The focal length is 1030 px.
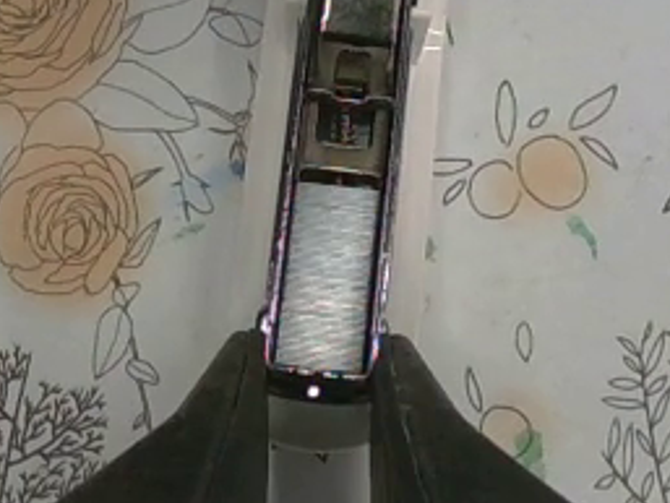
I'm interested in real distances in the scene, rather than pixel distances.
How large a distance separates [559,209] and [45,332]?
87mm

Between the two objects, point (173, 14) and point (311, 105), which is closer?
point (311, 105)

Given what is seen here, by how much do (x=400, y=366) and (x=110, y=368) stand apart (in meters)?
0.062

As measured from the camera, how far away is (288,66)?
15.9 cm

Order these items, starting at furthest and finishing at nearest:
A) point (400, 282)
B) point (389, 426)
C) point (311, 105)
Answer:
point (400, 282) → point (311, 105) → point (389, 426)

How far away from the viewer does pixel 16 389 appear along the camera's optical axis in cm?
17.0

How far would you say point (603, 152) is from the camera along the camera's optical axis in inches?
6.63

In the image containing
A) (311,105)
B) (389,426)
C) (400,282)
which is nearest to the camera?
(389,426)

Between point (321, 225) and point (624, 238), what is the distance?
2.06 inches

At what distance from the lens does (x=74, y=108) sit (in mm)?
178

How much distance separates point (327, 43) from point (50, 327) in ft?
0.222

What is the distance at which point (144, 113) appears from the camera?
0.581 ft

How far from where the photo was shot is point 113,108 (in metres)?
0.178

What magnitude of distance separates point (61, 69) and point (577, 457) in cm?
10.9

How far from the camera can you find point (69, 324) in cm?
17.1

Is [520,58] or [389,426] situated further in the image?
[520,58]

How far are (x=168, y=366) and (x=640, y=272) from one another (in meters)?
0.078

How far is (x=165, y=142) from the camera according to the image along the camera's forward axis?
0.176 meters

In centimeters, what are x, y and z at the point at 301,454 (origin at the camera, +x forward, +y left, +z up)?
(16.4, 0.5, -3.2)

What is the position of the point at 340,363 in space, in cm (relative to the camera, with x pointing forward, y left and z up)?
(14.4, -0.1, -1.6)

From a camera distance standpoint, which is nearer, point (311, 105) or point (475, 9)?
point (311, 105)

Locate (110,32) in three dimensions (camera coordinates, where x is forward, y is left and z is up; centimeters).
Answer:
(18.1, 4.0, 3.9)

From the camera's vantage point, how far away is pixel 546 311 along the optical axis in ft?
0.540
